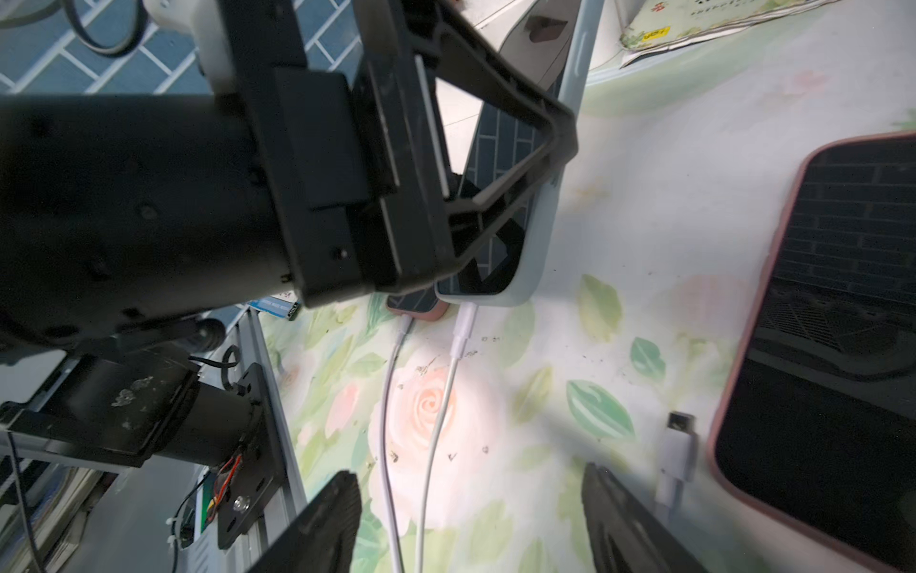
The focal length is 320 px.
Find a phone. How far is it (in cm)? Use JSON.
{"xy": [812, 438], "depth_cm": 10.3}
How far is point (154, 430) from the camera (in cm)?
25.4
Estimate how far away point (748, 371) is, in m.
0.121
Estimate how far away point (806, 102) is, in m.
0.169
